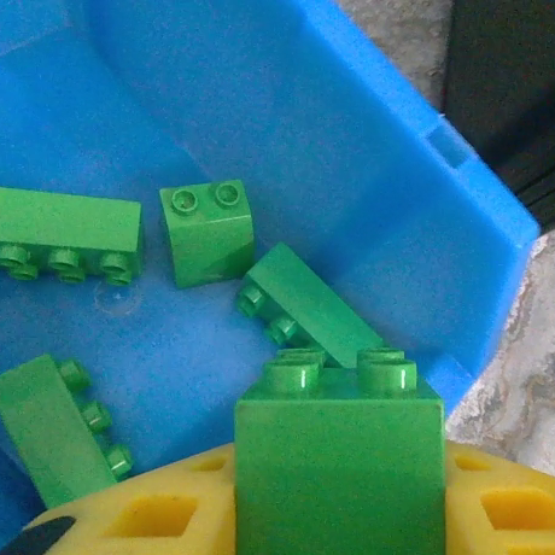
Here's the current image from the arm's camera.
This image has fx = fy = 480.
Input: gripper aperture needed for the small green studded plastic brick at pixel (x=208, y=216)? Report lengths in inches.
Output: roughly 1.2 in
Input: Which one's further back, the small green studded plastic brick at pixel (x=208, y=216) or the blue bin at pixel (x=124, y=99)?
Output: the blue bin
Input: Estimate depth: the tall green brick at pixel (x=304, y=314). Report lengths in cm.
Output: roughly 17.6 cm
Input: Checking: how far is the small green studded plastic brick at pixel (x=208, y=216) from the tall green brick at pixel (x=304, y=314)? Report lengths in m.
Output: roughly 0.051 m
